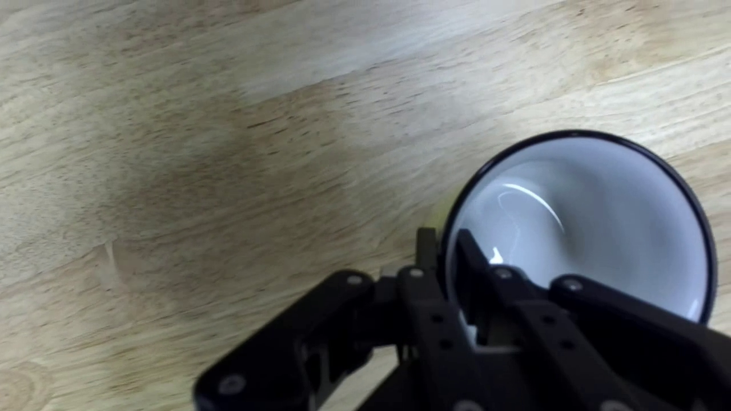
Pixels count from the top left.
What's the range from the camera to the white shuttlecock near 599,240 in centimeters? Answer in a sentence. I don't see a white shuttlecock.
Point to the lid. I'd need a view that shows the lid, and this one doesn't.
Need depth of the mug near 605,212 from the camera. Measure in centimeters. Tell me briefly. Approximately 18.4 cm.
